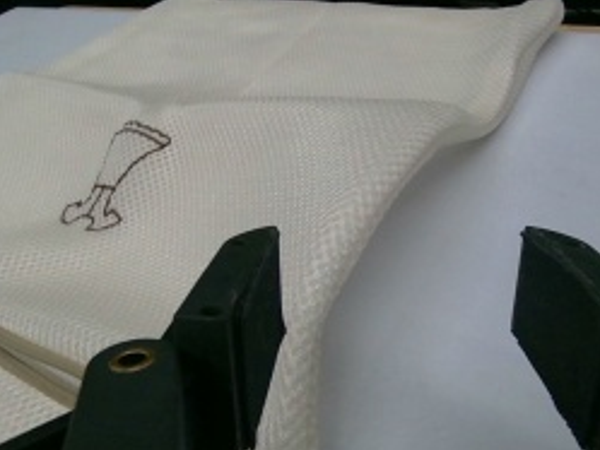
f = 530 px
Prompt: Is the surface at column 300, row 407 less than 36 cm out from the lens? Answer in JSON.
Response: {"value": true}

Prompt: distance from camera to the surface at column 562, row 205 in cm? Answer in JSON.
Response: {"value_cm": 24.1}

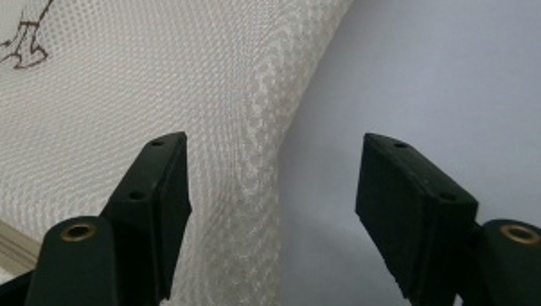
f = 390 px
Prompt: Is the surface at column 153, row 90 less than 22 cm out from the lens? Answer in JSON.
Response: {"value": true}

Prompt: distance from camera to the surface at column 340, row 29 in cm? Answer in JSON.
Response: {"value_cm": 18.2}

